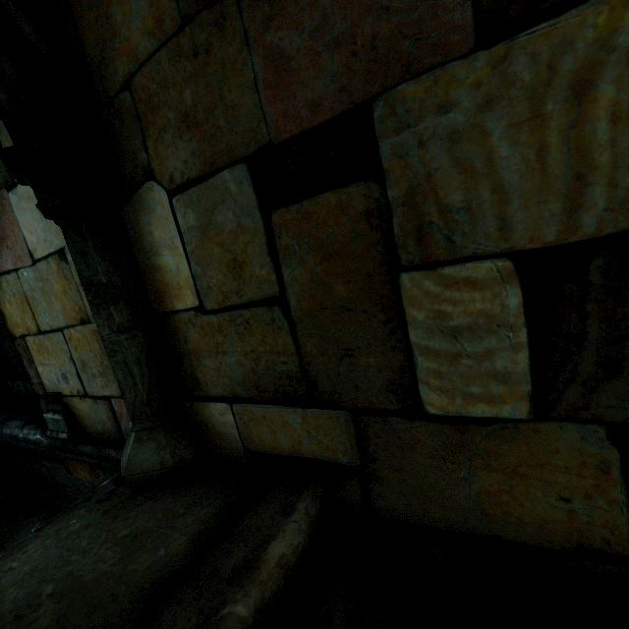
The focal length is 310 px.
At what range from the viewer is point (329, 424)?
988 millimetres

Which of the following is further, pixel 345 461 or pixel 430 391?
pixel 345 461

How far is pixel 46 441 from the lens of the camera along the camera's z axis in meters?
2.06

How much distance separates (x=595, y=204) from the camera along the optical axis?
22.5 inches

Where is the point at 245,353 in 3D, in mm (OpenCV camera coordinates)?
(-237, 133, 1076)

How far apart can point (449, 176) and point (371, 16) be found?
0.37 m

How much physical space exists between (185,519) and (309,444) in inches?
18.0

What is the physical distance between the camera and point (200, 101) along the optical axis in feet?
2.93

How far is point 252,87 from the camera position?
81 centimetres

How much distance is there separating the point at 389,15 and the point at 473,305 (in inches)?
24.5

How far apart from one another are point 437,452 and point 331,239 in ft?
2.08

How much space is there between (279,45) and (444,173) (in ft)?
1.66

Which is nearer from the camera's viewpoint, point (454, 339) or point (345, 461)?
point (454, 339)

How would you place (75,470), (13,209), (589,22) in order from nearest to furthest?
(589,22) → (13,209) → (75,470)

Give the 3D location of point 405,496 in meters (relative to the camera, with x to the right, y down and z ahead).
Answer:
(0.27, 0.54, 0.93)

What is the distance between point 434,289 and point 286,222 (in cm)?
43

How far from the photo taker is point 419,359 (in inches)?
31.4

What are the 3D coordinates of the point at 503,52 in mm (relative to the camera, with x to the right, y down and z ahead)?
(344, -477, 572)

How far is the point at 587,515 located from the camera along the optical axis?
71 cm

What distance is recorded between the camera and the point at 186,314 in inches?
45.7

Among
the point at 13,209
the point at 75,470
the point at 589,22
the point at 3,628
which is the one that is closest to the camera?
the point at 589,22

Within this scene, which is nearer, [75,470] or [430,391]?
[430,391]

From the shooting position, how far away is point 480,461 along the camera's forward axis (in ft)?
2.61
